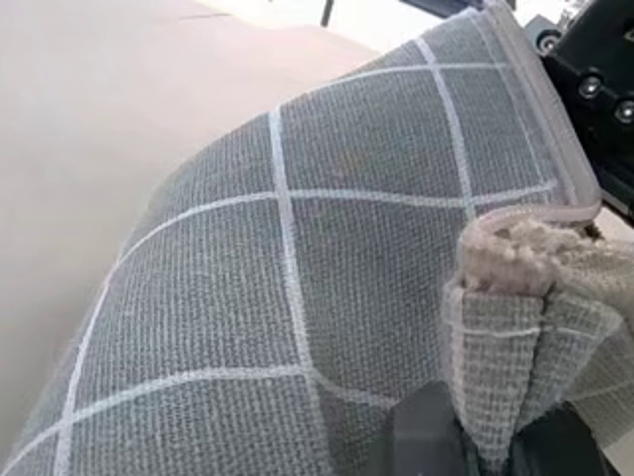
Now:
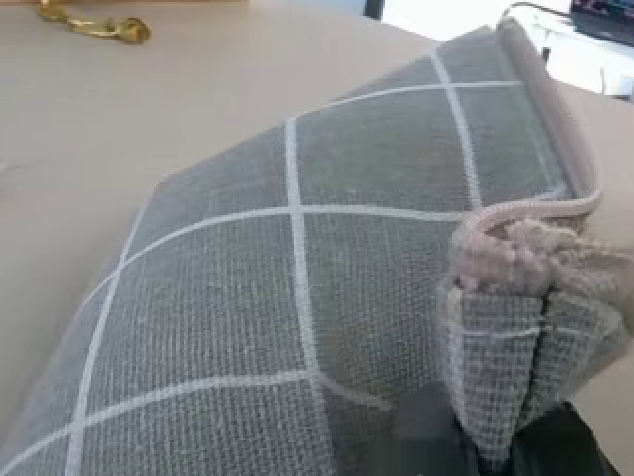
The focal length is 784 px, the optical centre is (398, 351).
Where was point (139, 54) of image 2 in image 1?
out of view
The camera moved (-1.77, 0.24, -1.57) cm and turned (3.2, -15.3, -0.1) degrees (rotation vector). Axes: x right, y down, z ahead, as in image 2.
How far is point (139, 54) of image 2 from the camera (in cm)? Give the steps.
Same point in image 1: out of view, so can't triangulate
Depth: about 41.9 cm
